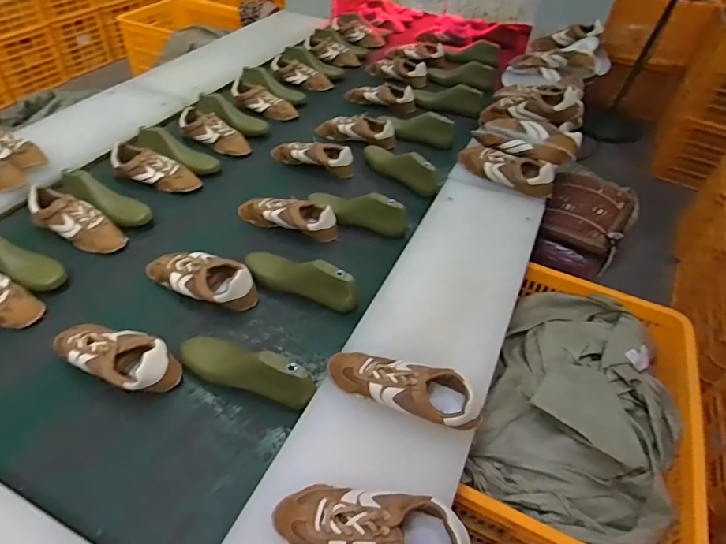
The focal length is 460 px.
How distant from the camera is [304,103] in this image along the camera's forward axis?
154.7cm

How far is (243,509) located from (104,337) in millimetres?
380

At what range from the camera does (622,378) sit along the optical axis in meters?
0.964

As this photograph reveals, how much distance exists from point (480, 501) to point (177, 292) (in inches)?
25.67

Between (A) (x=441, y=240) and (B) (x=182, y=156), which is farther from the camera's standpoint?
(B) (x=182, y=156)

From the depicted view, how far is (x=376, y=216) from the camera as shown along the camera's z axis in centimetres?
104.1

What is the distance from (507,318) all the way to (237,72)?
3.833ft

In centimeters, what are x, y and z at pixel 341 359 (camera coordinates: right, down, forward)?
(-3.4, 13.7, 73.0)

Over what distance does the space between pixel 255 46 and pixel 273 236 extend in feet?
3.225

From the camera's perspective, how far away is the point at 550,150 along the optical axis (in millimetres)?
1154

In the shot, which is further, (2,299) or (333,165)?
(333,165)

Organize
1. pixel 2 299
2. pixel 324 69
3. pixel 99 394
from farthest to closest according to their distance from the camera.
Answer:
pixel 324 69 > pixel 2 299 > pixel 99 394

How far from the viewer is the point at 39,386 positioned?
74.8cm

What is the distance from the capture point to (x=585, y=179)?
5.038 feet

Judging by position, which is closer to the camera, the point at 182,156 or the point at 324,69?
the point at 182,156

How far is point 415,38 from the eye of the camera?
6.681ft

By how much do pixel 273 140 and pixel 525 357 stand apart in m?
0.937

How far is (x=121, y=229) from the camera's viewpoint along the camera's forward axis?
1008 mm

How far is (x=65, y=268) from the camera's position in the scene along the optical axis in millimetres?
913

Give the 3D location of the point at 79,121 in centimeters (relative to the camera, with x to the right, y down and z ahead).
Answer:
(-88.1, -46.7, 141.7)

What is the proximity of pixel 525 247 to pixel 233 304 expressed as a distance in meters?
0.624

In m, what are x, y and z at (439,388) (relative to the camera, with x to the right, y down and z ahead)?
(0.122, 0.187, 0.751)

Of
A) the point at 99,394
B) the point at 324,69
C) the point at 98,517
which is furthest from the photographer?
the point at 324,69
